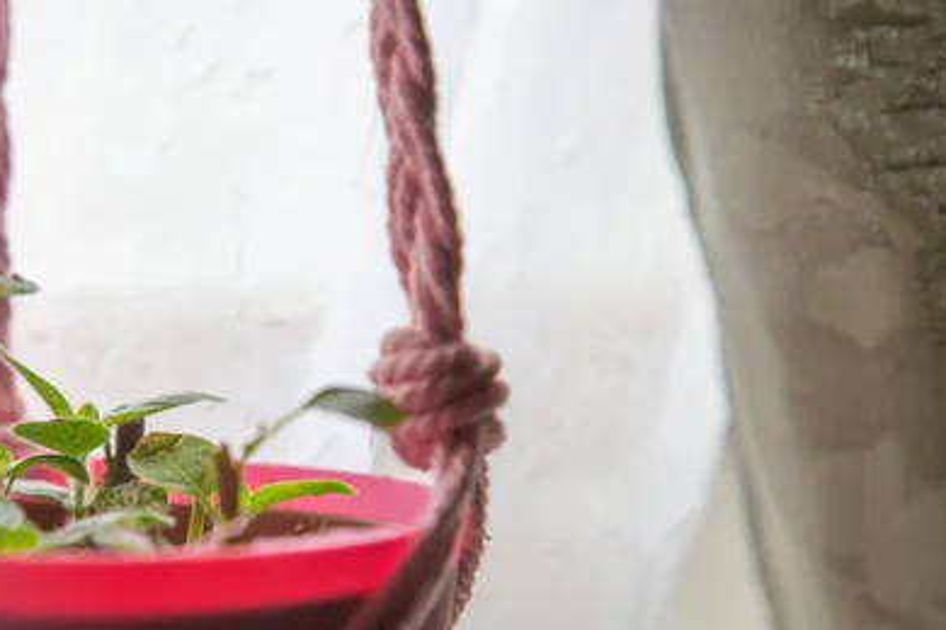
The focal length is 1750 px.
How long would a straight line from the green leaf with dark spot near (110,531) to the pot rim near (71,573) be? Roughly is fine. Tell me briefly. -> Around 1 inch, point to point.
